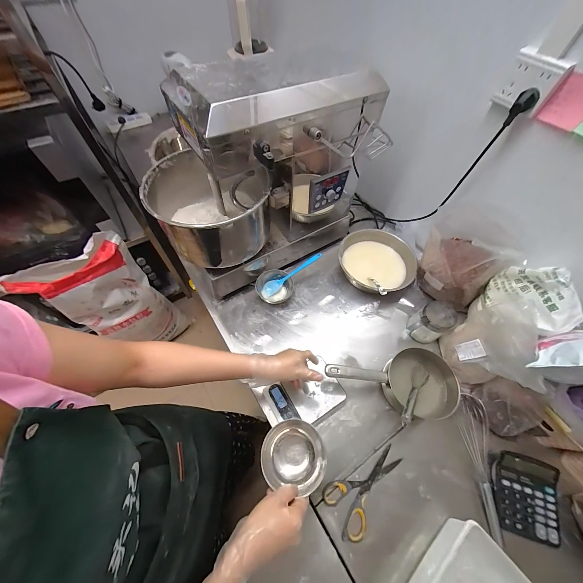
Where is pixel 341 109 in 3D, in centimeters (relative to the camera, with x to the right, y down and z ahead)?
(10.1, -36.7, 49.5)

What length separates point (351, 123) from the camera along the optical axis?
0.544 metres

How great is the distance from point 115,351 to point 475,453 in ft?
2.478

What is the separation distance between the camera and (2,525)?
0.547 feet

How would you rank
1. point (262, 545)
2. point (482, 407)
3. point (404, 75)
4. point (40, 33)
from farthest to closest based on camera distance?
1. point (40, 33)
2. point (404, 75)
3. point (482, 407)
4. point (262, 545)

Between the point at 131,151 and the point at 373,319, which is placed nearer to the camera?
the point at 373,319

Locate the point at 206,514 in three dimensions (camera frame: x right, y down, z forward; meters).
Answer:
(-0.189, 0.495, 0.545)

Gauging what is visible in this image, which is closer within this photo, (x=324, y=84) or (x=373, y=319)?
(x=324, y=84)

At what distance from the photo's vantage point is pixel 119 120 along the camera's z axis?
1230 millimetres

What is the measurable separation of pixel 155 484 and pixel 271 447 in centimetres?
19.0

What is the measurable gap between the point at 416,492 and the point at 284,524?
0.340 meters

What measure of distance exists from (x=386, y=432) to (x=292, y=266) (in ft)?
1.728

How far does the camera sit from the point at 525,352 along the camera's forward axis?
0.501 m

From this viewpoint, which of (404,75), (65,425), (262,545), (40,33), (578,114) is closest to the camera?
(65,425)

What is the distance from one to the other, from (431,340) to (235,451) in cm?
67.9

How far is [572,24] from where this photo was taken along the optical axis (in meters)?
0.412

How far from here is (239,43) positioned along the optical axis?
2.997 ft

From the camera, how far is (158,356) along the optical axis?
1.312ft

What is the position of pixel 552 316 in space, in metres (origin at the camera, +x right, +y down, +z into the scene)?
(0.553, 0.052, 0.519)

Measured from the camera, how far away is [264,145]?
0.451 meters

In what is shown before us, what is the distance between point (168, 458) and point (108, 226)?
37.87 inches

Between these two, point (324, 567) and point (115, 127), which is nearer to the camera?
point (324, 567)

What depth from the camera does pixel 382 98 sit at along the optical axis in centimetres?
53.9
